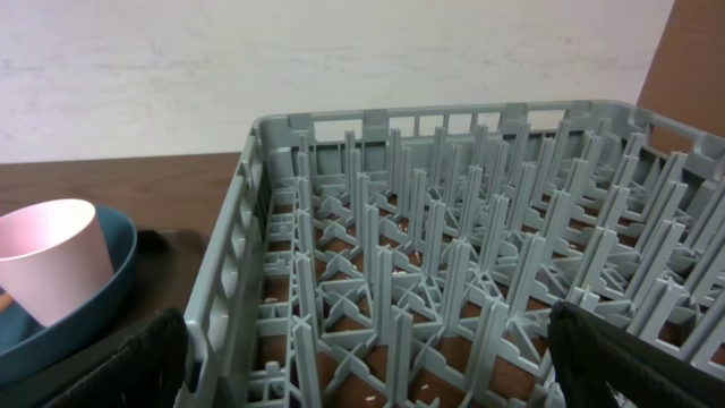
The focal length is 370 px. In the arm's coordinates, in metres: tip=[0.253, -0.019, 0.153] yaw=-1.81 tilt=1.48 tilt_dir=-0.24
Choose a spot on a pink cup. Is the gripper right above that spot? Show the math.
Pink cup: pixel (51, 255)
Where the gripper would land: below the picture
Error right in the picture ≈ -0.211 m
Error up in the picture ≈ 0.130 m
Picture right, in the arm's axes = (cos(yaw), sin(yaw)) = (cos(-1.81), sin(-1.81)) = (-0.237, -0.972)
Picture up, in the arm's axes = (-sin(yaw), cos(yaw)) = (0.972, -0.237)
Move = error right × picture right + error up × picture up = -0.211 × (-0.237, -0.972) + 0.130 × (0.972, -0.237) = (0.176, 0.174) m
Goal = tip + move = (0.253, -0.019) + (0.176, 0.174) = (0.429, 0.155) m
Distance to move = √(0.176² + 0.174²) = 0.247 m
Lined up (within 0.02 m)? 0.247 ≥ 0.02, so no
